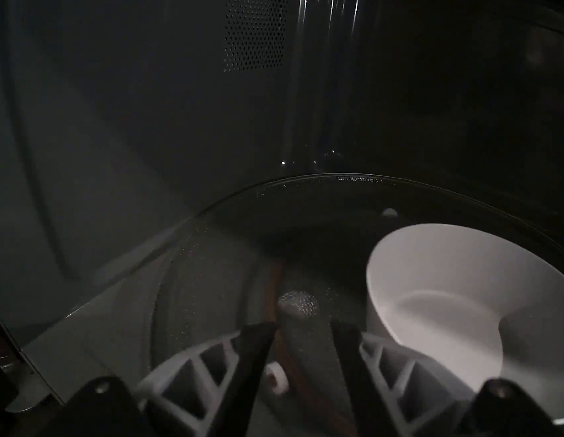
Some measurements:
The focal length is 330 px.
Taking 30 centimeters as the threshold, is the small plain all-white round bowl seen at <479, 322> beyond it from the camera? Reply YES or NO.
NO
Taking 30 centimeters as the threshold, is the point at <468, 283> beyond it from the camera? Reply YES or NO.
NO
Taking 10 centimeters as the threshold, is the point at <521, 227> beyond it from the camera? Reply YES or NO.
YES
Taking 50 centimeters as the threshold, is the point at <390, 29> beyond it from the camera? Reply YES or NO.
NO
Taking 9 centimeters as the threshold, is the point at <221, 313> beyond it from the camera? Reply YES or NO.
YES
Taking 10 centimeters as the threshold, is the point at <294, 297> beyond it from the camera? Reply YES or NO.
YES
